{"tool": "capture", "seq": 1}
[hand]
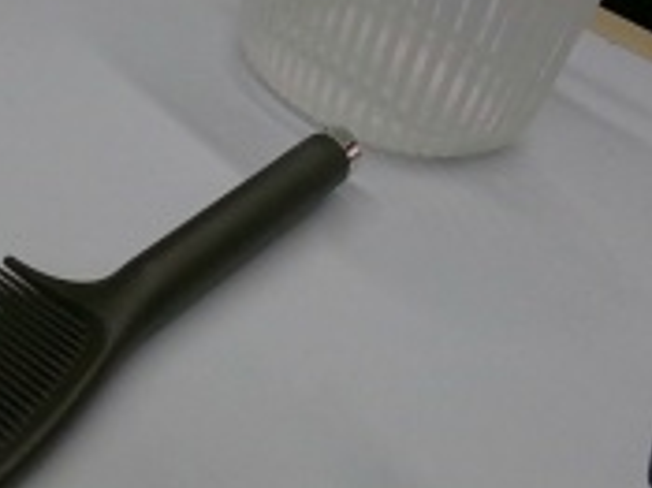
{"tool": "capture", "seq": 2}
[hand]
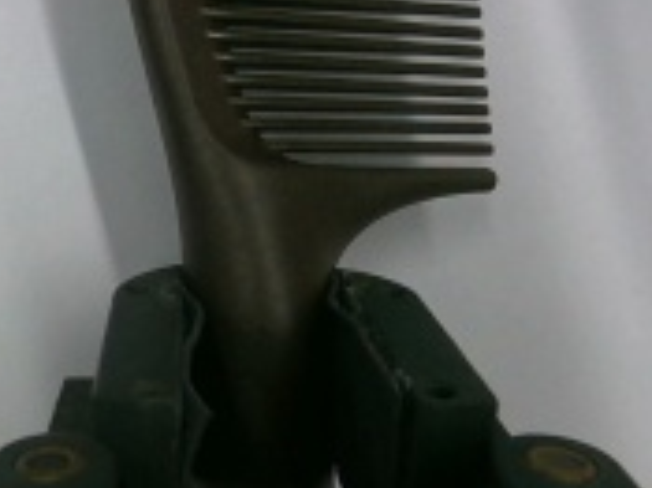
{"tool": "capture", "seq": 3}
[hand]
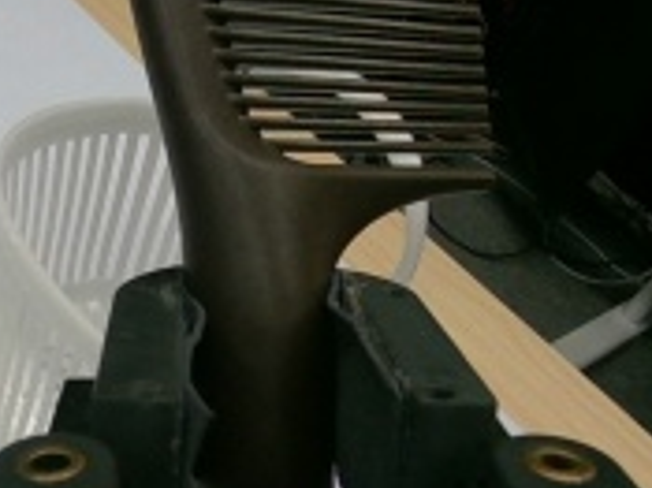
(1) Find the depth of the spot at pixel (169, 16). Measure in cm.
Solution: 9.7 cm
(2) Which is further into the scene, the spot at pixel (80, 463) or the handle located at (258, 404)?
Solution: The handle located at (258, 404)
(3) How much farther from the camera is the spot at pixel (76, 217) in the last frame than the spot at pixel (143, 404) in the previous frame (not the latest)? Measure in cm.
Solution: 21.4 cm
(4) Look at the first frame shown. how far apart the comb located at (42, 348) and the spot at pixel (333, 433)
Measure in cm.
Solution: 7.4 cm
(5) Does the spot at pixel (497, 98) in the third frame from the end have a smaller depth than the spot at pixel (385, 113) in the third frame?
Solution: No
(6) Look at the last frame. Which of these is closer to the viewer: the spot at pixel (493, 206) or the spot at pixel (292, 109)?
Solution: The spot at pixel (292, 109)
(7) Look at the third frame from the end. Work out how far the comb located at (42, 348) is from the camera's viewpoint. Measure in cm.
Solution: 18.6 cm
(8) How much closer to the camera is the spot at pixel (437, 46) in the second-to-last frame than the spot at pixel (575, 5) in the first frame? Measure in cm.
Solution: 17.3 cm
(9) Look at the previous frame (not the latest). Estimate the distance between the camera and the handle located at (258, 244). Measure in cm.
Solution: 9.3 cm
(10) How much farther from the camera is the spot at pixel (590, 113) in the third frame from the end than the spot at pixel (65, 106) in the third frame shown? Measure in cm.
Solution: 11.2 cm
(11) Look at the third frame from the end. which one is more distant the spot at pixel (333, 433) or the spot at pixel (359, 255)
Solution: The spot at pixel (359, 255)
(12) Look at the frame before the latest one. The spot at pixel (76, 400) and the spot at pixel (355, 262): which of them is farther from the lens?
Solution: The spot at pixel (355, 262)
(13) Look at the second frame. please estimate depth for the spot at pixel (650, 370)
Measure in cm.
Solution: 13.8 cm
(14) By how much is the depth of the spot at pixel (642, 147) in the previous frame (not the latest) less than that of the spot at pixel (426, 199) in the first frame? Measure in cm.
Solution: 15.2 cm
